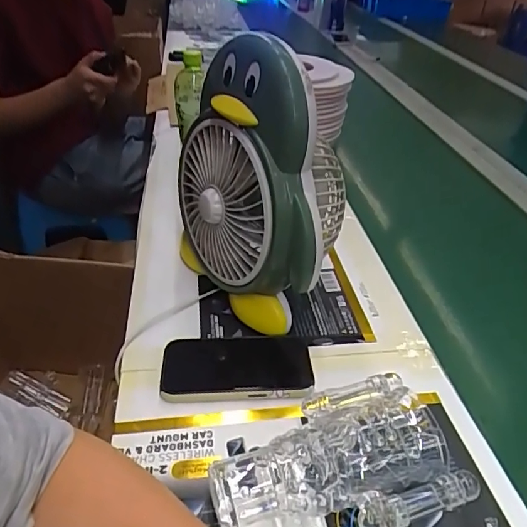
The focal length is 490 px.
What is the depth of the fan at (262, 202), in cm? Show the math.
Edges: (260, 33), (260, 333)
Real span across the line of sight ~ 33.8 cm
Span in the image = 333 - 33 = 300 px
Distance = focal length * real span / span in the image = 490 * 33.8 / 300 = 55.2 cm
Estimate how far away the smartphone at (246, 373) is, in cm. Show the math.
Edges: (161, 371), (312, 365)
Real span across the line of sight ~ 15.6 cm
Span in the image = sqrt((312 - 161)**2 + (371 - 365)**2) = 151 px
Distance = focal length * real span / span in the image = 490 * 15.6 / 151 = 50.6 cm
